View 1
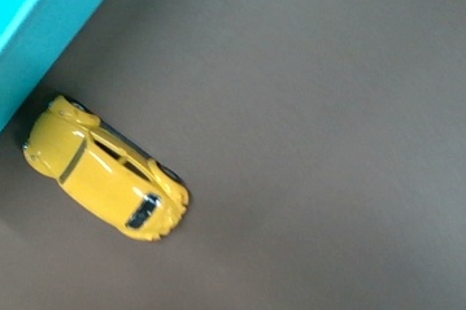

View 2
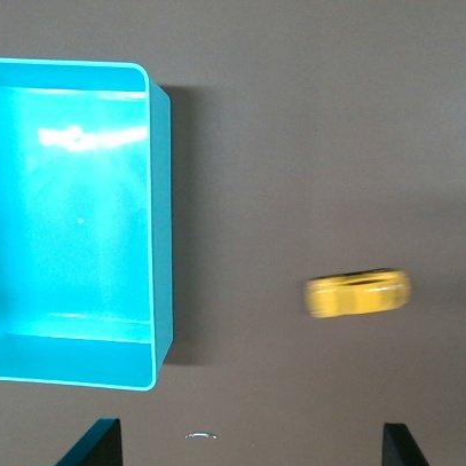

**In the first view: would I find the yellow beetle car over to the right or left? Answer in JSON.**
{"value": "left"}

